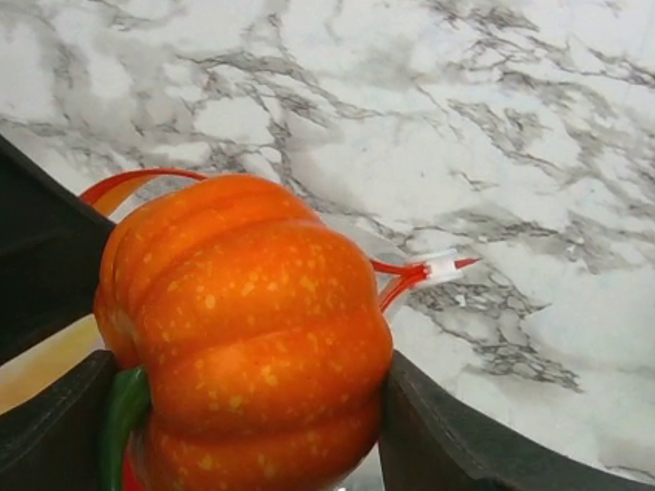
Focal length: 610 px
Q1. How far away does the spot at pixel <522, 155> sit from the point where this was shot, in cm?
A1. Around 44.9 cm

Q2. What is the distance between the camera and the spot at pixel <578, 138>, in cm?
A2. Around 45.9 cm

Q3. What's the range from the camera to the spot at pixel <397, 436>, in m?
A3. Around 0.121 m

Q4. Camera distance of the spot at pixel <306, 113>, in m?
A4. Around 0.448 m

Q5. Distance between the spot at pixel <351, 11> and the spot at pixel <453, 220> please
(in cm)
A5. Around 18.9 cm

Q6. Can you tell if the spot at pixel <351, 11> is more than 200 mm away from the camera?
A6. Yes

